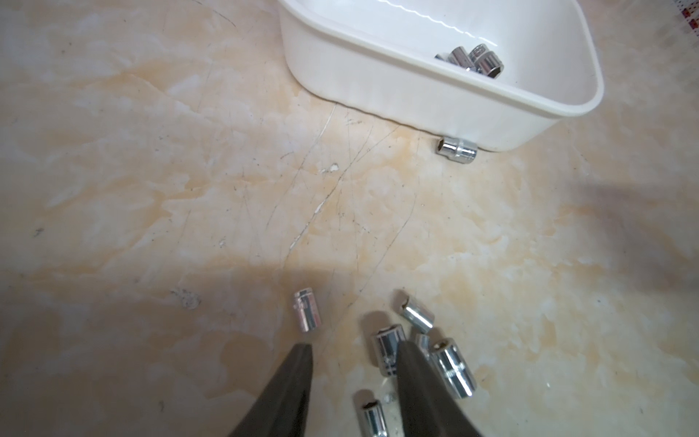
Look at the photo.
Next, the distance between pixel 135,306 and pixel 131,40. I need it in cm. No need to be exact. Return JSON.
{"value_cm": 18}
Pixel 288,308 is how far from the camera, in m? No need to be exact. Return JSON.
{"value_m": 0.15}
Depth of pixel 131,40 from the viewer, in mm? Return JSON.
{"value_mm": 182}
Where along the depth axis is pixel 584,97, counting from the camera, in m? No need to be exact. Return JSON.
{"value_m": 0.18}
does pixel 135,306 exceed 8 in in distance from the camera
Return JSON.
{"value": false}
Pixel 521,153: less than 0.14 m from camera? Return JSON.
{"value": false}
